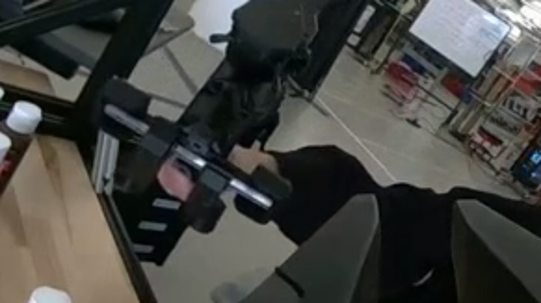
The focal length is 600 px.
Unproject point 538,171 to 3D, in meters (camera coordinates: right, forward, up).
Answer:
(1.835, 3.928, -0.146)

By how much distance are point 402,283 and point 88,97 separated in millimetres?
409

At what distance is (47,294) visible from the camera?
422 millimetres

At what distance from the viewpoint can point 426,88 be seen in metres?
4.152

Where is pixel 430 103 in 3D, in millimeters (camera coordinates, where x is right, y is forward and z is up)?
(1133, 4144, 341)

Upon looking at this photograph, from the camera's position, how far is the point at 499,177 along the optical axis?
4020 mm

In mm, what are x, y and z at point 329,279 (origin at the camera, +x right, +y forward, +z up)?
(7, 74, -15)

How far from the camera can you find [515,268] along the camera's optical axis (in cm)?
7.3

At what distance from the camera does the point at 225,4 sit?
3436 millimetres

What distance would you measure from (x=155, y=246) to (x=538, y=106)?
370.3cm

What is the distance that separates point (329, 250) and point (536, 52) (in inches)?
169.80

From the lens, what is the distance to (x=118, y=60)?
710mm

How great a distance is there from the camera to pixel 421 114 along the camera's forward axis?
163.73 inches

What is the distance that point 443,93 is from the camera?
4120 mm

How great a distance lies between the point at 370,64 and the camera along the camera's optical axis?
14.064 feet
